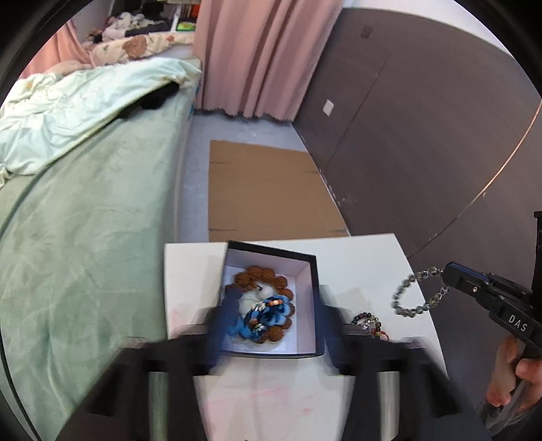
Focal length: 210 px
### Is point (244, 310) or is point (271, 73) the farther one from the camera?
A: point (271, 73)
B: point (244, 310)
A

### Is point (180, 129) or is point (333, 176) the farther one from the camera?
A: point (333, 176)
B: point (180, 129)
A

### Is point (415, 346) or is point (291, 56) the farther one from the camera?
A: point (291, 56)
B: point (415, 346)
A

### What depth would a depth sensor at the camera report for point (347, 370)?
A: 519 millimeters
B: 129 millimeters
C: 64 millimeters
D: 258 millimeters
C

### distance point (415, 346) and point (291, 56)
A: 3380 millimeters
B: 754 millimeters
C: 1597 millimeters
C

